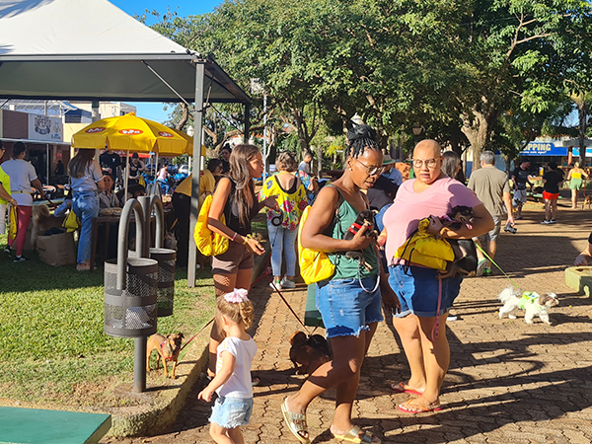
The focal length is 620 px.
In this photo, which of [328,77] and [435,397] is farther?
[328,77]

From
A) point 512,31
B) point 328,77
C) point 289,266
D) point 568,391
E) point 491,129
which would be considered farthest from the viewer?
point 491,129

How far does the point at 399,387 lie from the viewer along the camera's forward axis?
15.9ft

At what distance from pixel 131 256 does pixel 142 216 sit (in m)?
0.46

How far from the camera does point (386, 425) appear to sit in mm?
4227

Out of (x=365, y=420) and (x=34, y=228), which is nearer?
(x=365, y=420)

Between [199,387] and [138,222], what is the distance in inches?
56.2

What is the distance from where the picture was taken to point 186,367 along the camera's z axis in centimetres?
484

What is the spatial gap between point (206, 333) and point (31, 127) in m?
28.8

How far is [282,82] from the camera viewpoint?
17328 mm

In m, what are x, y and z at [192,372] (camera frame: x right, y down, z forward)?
(-0.80, 1.17, 4.82)

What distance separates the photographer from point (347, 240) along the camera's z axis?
3.58m

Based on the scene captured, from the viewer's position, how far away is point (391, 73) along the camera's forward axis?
17.0 metres

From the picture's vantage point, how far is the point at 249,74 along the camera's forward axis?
18.9 metres

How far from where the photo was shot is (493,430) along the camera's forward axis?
421 cm

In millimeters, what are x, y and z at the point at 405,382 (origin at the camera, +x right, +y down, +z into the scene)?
(875, 1287, 4988)

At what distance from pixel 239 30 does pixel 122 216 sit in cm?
1674

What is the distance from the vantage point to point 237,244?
4727 mm

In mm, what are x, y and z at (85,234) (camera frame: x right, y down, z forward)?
(-3028, 177, 8930)

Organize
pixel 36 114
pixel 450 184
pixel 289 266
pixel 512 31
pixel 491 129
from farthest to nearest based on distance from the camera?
pixel 36 114, pixel 491 129, pixel 512 31, pixel 289 266, pixel 450 184

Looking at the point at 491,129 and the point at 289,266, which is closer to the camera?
the point at 289,266

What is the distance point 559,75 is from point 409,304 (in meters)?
20.7

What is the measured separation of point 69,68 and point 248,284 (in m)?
9.40
